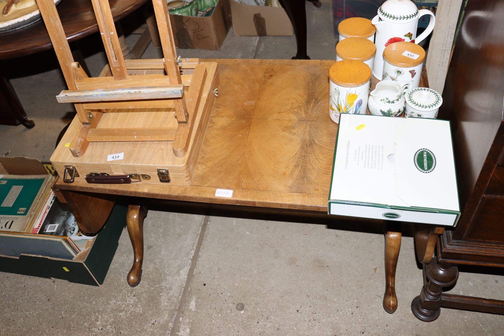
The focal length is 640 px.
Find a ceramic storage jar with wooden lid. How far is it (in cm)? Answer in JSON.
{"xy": [348, 88], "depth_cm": 149.5}
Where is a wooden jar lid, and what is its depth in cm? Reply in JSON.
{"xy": [350, 73], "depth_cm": 150.2}
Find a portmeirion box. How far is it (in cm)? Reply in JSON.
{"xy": [395, 170], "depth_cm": 141.8}
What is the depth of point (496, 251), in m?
1.435
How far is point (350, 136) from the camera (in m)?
1.496
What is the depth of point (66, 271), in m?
1.882
